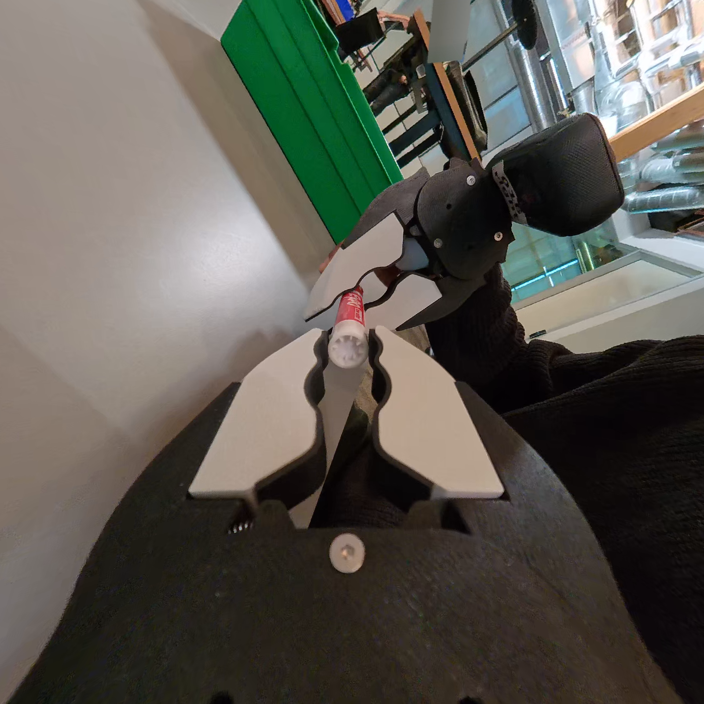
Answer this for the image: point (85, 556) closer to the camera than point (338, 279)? yes
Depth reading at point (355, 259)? roughly 0.20 m
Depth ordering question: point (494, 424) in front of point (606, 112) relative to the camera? yes
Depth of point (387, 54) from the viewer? roughly 4.05 m
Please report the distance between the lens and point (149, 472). roughly 0.07 m
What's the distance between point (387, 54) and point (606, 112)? roughly 2.86 m
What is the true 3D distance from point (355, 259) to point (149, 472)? roughly 0.17 m
